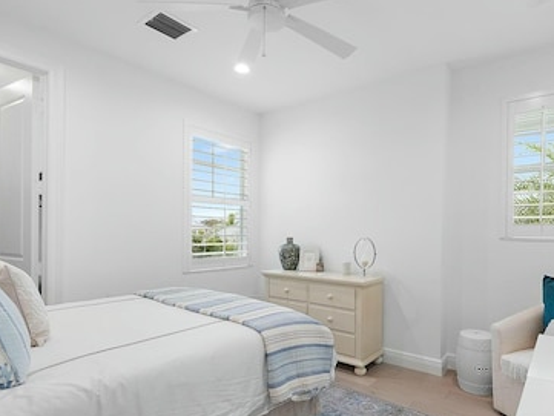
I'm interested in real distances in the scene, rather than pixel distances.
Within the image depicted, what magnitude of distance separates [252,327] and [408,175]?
6.86 ft

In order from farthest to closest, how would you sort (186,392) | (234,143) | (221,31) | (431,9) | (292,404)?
(234,143)
(221,31)
(431,9)
(292,404)
(186,392)

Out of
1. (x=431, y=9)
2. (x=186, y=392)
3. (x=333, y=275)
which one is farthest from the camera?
(x=333, y=275)

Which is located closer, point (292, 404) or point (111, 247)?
point (292, 404)

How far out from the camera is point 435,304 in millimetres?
2907

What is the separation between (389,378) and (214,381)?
6.18ft

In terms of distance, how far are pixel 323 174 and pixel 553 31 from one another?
223cm

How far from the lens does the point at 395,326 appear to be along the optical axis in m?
3.17

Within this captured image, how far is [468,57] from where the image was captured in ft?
9.51

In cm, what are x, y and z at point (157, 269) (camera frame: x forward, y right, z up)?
(354, -105, -58)

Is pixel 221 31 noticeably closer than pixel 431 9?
No

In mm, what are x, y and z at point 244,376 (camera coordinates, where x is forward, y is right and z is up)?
(1627, -130, -760)

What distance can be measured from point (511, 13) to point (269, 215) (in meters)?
2.97

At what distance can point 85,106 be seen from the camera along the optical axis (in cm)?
319

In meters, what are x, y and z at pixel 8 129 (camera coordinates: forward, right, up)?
(3.55, -2.20, 0.63)

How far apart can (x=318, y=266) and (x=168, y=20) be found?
2.40m

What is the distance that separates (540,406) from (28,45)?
3558 millimetres

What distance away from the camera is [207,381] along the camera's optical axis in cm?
151

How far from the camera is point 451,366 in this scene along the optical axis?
2.92 meters

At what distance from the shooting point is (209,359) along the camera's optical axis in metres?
1.54

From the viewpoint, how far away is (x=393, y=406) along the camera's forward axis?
2332 millimetres

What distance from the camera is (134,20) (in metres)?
2.79

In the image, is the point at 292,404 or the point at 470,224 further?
the point at 470,224
